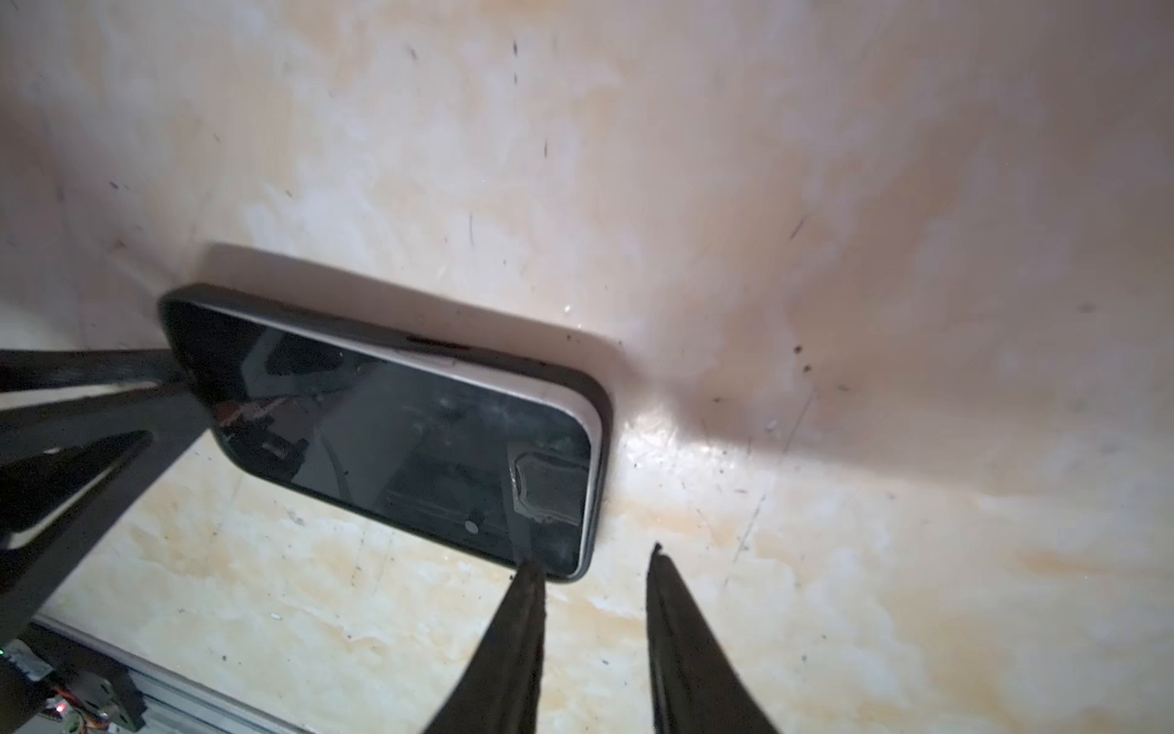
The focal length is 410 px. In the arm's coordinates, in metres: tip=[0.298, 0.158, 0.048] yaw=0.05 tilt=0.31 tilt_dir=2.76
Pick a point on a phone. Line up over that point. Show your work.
Phone: at (450, 439)
Going straight down, the gripper lands at: (623, 489)
Offset right in the picture ~ -0.051 m
Offset up in the picture ~ 0.016 m
Picture right, in the arm's axes = (cos(yaw), sin(yaw)) = (cos(0.05), sin(0.05)) = (0.999, 0.050)
Picture up, in the arm's axes = (-sin(yaw), cos(yaw)) = (-0.050, 0.999)
Move = offset right * picture right + offset up * picture up = -0.051 * (0.999, 0.050) + 0.016 * (-0.050, 0.999) = (-0.052, 0.013) m
New position = tip + move = (0.298, 0.158) + (-0.052, 0.013) = (0.246, 0.171) m
Distance to move = sqrt((-0.052)**2 + 0.013**2) = 0.054 m
Lined up already (within 0.02 m)? 0.054 >= 0.02, so no
